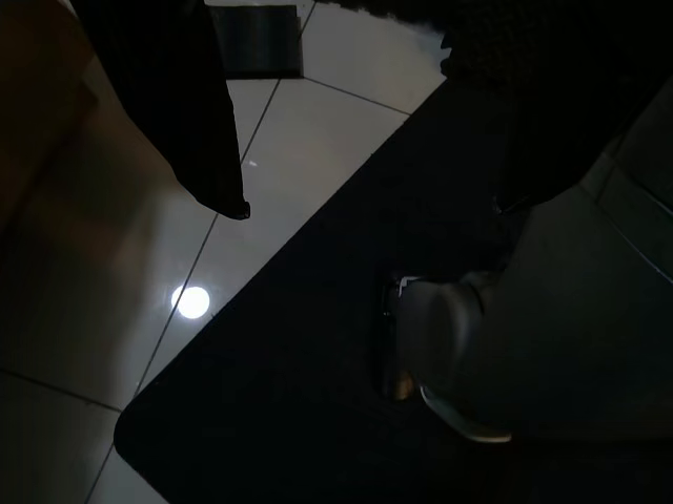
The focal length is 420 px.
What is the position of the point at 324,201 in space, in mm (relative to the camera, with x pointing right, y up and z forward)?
(-19, 90, 649)

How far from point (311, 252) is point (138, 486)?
375 millimetres

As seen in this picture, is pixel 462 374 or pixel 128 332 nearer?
pixel 462 374

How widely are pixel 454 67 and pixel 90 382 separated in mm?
789

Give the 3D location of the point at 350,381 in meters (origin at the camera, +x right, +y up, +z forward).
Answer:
(0.020, -0.168, 0.574)

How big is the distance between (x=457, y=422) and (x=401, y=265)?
0.356 metres

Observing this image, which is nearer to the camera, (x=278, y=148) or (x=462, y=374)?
(x=462, y=374)

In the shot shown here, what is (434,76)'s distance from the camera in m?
0.741

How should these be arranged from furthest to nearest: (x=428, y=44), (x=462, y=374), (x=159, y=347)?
(x=428, y=44) > (x=159, y=347) > (x=462, y=374)

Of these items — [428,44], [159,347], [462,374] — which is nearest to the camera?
[462,374]

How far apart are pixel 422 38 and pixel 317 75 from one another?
8.44 inches

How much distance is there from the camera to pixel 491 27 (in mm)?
724

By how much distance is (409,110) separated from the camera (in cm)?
72.1

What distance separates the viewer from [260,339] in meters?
0.580

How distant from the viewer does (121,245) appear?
600mm

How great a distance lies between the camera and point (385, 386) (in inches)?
22.63

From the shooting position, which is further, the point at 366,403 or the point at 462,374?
the point at 366,403

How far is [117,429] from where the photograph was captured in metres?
0.529

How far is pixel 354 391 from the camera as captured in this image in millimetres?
571

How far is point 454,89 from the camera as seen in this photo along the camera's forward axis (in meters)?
0.734

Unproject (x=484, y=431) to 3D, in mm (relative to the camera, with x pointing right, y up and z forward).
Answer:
(100, -117, 282)

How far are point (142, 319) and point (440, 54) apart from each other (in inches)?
26.36

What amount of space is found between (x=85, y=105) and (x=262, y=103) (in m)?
0.278
